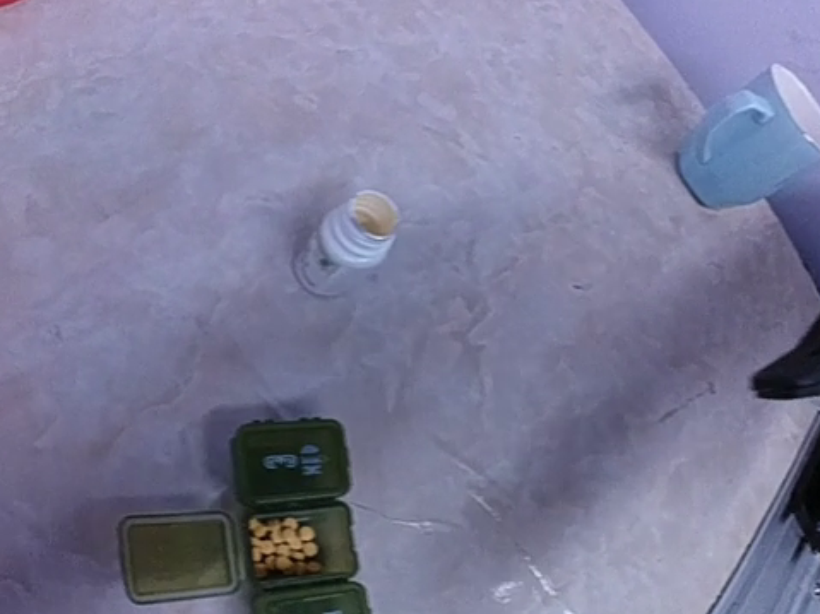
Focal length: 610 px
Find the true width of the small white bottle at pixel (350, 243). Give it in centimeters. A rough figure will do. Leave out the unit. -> 3
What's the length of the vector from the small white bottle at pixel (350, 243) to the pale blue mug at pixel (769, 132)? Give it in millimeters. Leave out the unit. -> 302
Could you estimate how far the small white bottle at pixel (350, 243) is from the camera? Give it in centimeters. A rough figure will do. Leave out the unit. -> 22
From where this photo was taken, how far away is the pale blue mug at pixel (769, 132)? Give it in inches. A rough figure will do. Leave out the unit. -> 14
